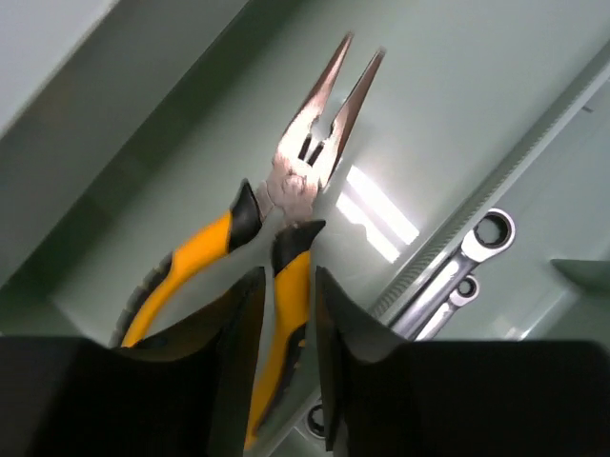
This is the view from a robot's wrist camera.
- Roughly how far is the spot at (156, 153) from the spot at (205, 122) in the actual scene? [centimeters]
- 3.2 centimeters
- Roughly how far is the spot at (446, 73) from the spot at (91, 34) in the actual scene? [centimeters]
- 15.6 centimeters
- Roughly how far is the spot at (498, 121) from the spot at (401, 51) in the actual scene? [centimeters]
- 6.0 centimeters
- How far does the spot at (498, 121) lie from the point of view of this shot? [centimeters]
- 18.4 centimeters
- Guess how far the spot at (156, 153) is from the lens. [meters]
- 0.202 meters
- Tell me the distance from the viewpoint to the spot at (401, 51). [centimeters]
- 18.7 centimeters
